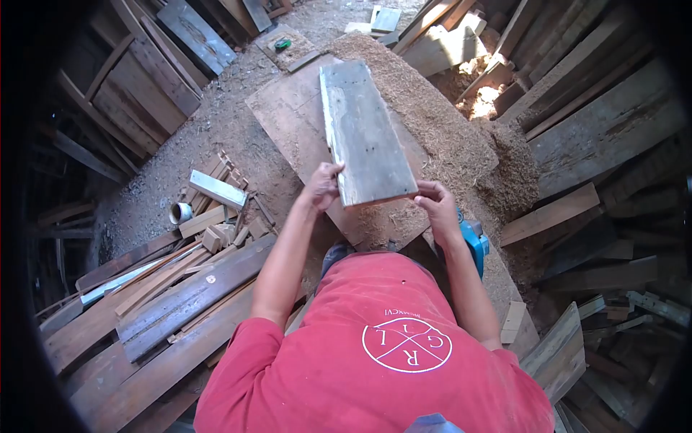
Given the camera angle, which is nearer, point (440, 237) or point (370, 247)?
point (440, 237)

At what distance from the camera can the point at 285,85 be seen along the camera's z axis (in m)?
0.758

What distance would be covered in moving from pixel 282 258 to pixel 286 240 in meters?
0.039

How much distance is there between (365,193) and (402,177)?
3.70 inches

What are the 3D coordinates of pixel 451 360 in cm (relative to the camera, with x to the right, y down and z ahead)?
(10.0, 15.1, 20.2)

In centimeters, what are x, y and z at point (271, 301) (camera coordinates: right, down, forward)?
(-17.1, 14.3, 37.6)

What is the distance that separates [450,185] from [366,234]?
1.081ft

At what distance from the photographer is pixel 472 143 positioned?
70.5 cm

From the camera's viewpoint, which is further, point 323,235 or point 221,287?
point 323,235

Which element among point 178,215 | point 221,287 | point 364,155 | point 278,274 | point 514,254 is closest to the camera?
point 278,274

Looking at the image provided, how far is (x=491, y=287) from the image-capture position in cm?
70.0

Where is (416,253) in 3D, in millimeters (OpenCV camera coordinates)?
(334, 173, 1346)

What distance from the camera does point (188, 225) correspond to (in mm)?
1304

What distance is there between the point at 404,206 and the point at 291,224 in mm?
393

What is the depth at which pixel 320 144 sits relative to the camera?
738 millimetres

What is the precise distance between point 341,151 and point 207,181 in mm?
1312

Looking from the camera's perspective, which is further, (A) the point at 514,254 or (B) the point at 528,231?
(A) the point at 514,254

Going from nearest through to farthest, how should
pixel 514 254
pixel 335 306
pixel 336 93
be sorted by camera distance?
1. pixel 335 306
2. pixel 336 93
3. pixel 514 254

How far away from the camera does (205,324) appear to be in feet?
2.551

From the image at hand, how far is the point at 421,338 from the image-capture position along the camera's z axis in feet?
0.767

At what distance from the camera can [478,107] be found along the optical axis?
1003 millimetres

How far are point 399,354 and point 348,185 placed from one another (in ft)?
1.261

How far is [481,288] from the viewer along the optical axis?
402mm
